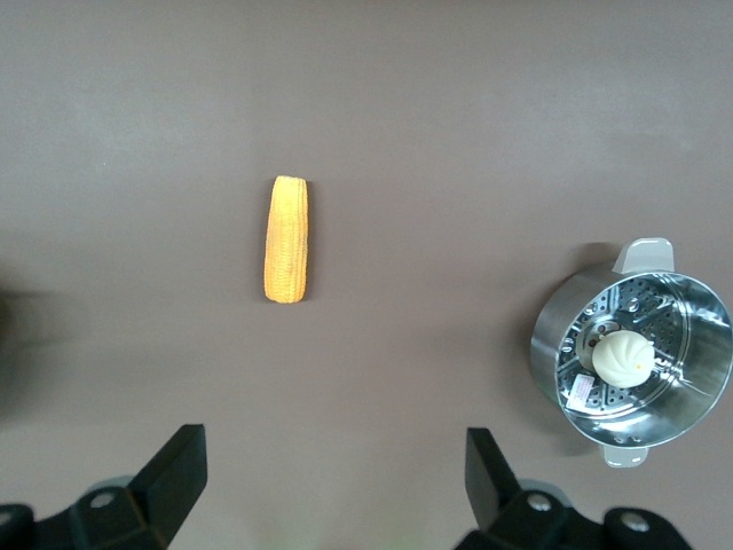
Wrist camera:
<question>Compute the norm of the vector from pixel <361, 44> to pixel <411, 511>. Give it in inches.</question>
<answer>25.6 inches</answer>
<question>Depth reading at pixel <31, 411> in inches?</question>
<answer>23.1 inches</answer>
<question>How far from the camera would you say pixel <607, 28> is in inches?</question>
<answer>21.3 inches</answer>
<question>distance camera pixel <411, 511>
Give it in inches.</question>
<answer>26.1 inches</answer>
